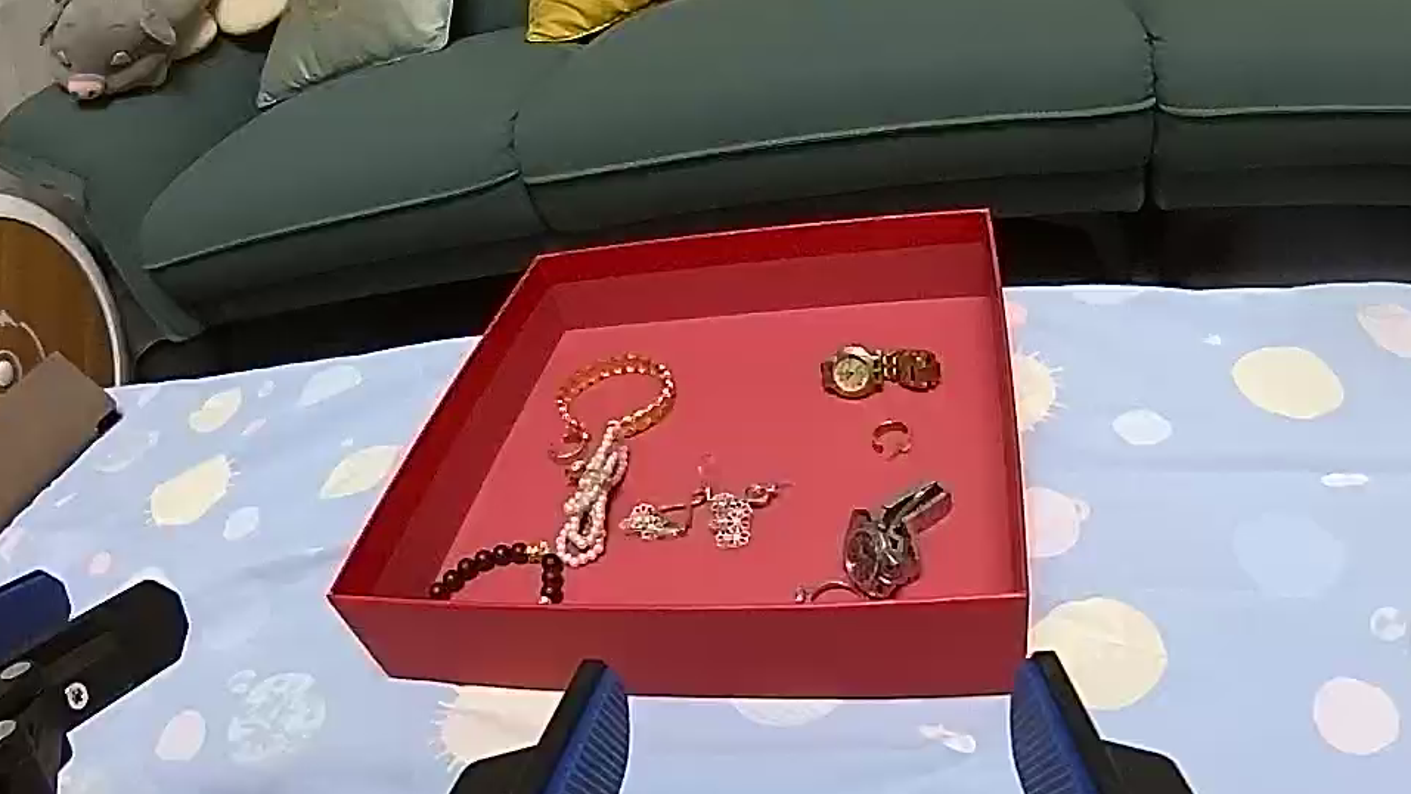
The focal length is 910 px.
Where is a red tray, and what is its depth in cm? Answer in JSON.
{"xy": [743, 313], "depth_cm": 47.1}
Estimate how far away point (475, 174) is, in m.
0.974
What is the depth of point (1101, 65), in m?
0.839
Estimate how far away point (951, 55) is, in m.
0.866
